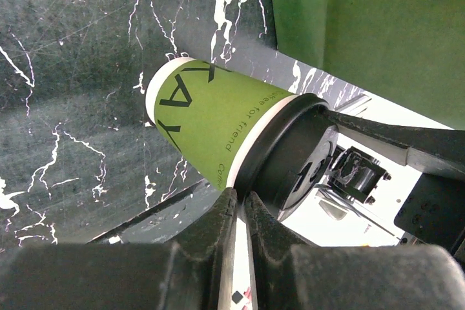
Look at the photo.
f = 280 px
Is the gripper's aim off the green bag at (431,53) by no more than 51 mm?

No.

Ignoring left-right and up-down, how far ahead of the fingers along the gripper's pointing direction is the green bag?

Around 84 mm.

